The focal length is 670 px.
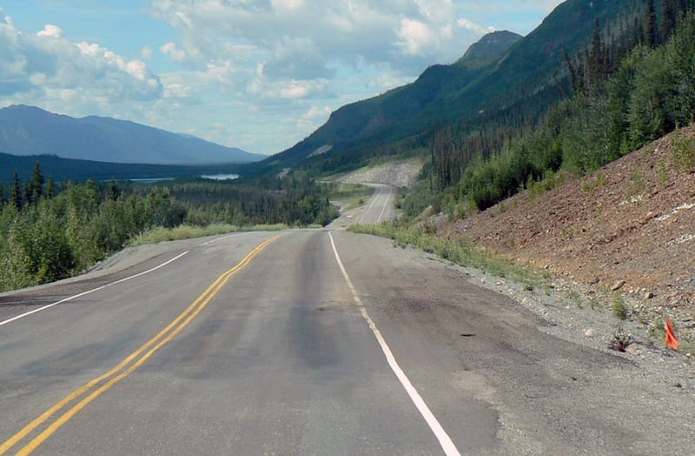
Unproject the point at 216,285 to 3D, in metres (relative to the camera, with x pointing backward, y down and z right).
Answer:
(-18.59, 1.60, -3.62)

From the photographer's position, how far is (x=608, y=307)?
14.3m

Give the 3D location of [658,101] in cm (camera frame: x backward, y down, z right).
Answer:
(-2667, -502, 1237)

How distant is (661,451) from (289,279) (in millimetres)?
14320

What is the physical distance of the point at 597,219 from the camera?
22516 millimetres

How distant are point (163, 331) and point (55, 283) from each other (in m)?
12.5

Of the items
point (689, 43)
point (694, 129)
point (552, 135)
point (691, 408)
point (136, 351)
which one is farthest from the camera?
point (552, 135)

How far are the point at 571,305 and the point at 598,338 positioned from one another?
348 cm

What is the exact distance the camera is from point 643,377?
872 centimetres

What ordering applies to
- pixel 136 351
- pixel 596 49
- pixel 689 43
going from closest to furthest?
pixel 136 351 < pixel 689 43 < pixel 596 49

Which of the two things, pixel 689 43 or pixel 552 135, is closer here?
pixel 689 43

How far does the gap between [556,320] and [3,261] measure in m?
41.9

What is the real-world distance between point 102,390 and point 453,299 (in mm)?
9047

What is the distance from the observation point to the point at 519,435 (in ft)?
21.2

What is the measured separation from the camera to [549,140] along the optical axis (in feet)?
130

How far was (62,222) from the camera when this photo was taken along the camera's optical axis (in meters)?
77.7

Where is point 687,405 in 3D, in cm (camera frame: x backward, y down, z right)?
(-752, 198, 381)

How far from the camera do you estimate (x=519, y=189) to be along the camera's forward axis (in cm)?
3641

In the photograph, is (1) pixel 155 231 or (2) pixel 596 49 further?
(2) pixel 596 49

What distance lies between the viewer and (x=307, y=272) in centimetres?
2125

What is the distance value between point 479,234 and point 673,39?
1215 centimetres

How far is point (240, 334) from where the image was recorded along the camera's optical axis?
11672 mm

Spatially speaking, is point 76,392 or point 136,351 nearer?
point 76,392
